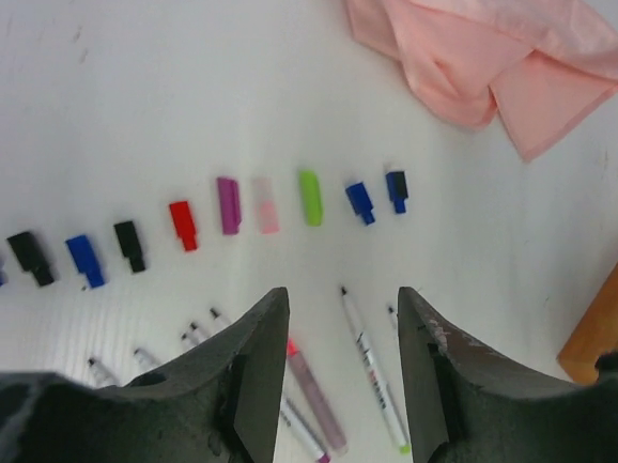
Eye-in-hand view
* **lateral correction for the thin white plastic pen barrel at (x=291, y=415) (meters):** left: 0.037
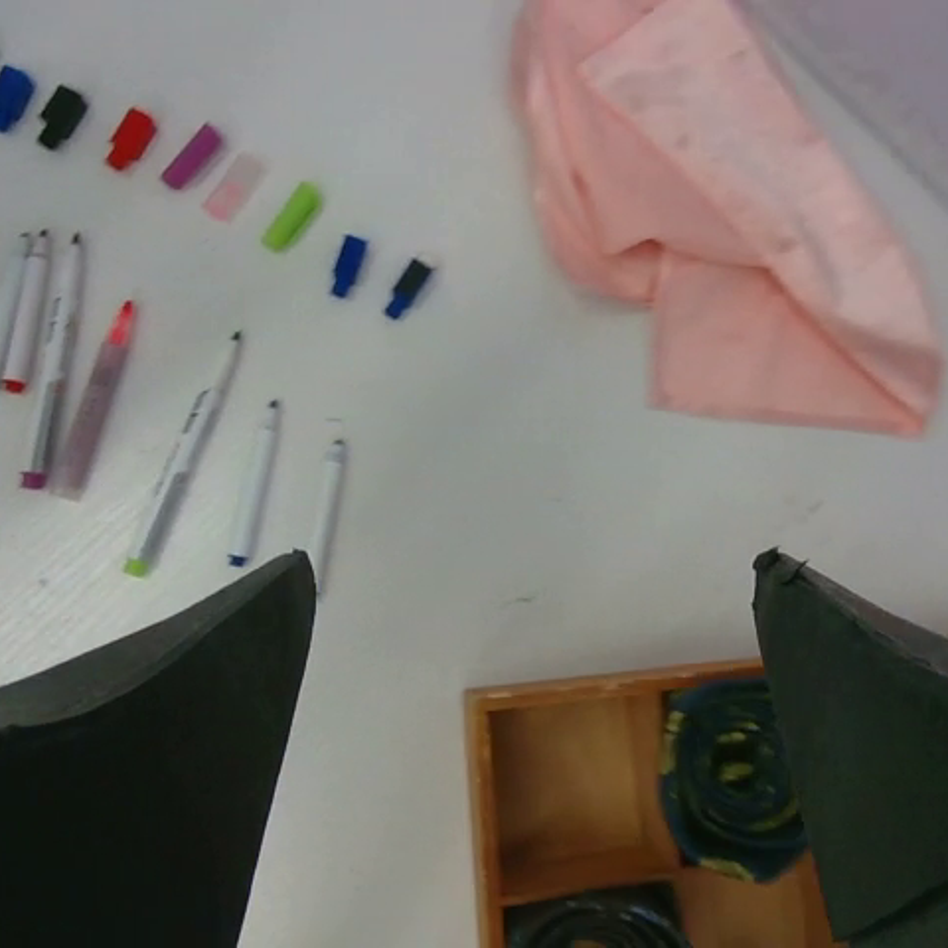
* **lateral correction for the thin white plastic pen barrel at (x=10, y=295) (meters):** left: 0.265
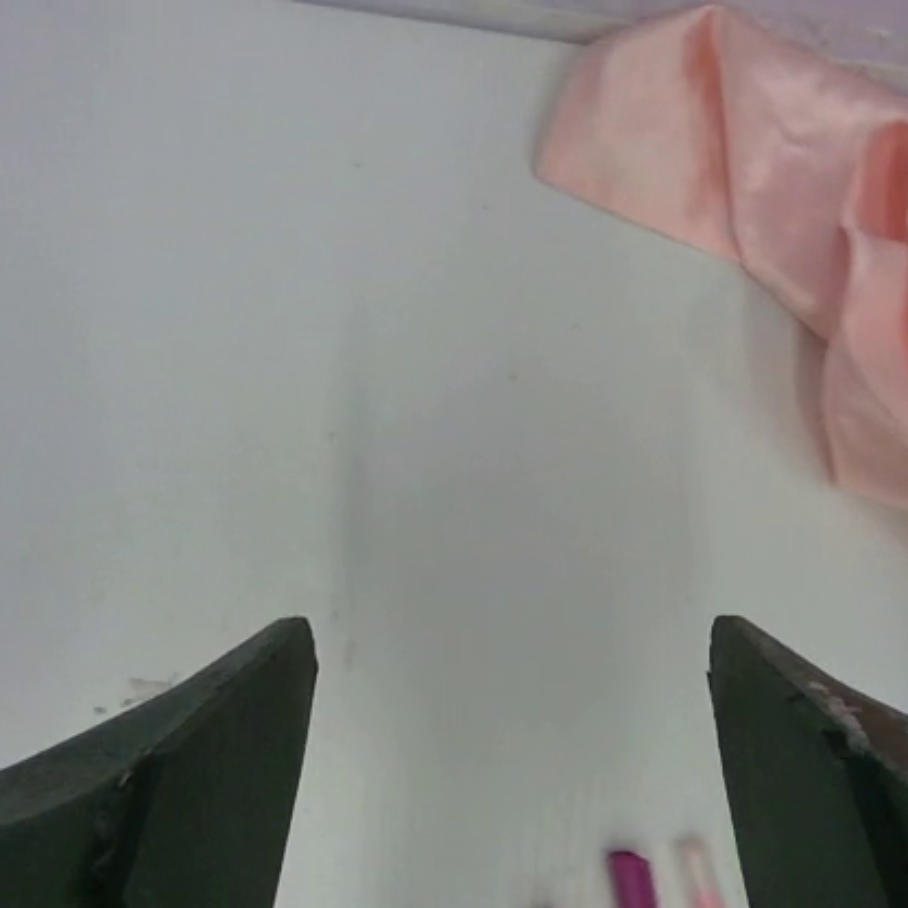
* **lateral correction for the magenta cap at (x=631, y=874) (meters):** right: 0.042
